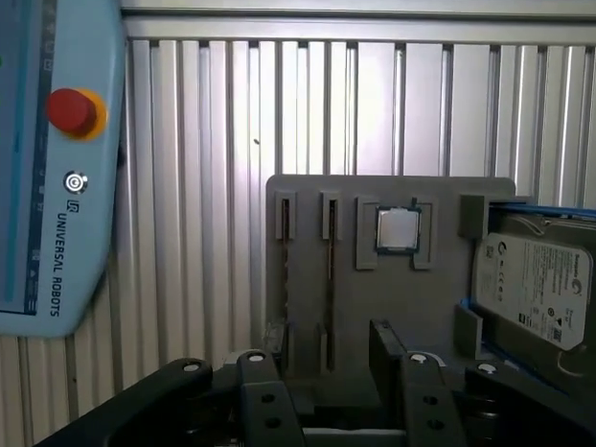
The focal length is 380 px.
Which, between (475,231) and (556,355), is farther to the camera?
(475,231)

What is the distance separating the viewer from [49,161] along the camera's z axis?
277mm

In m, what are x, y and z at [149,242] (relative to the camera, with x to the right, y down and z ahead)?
(-0.124, 0.016, 0.315)

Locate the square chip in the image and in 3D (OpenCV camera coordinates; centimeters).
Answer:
(397, 229), at (7.9, 0.5, 30.0)

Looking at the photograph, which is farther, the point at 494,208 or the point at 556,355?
the point at 494,208

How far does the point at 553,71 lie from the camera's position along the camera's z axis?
0.309 m

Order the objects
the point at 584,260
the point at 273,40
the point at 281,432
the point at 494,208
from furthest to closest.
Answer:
1. the point at 273,40
2. the point at 494,208
3. the point at 584,260
4. the point at 281,432

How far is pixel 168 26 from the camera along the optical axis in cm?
30.0

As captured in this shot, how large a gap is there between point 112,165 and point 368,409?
0.280m

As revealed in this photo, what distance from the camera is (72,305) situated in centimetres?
28.6

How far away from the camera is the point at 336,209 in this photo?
285 millimetres

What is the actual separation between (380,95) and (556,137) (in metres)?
0.153

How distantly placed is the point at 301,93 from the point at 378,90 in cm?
6.3

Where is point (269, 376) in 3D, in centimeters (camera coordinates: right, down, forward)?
(-0.8, 4.1, 10.2)

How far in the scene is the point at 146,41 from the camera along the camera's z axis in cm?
30.1

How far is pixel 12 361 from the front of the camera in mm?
322

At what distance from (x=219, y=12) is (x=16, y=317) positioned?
283 millimetres

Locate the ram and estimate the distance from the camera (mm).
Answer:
(332,290), 310 mm

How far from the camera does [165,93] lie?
30.6 centimetres

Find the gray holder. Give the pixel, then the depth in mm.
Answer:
[434,308], 317 mm
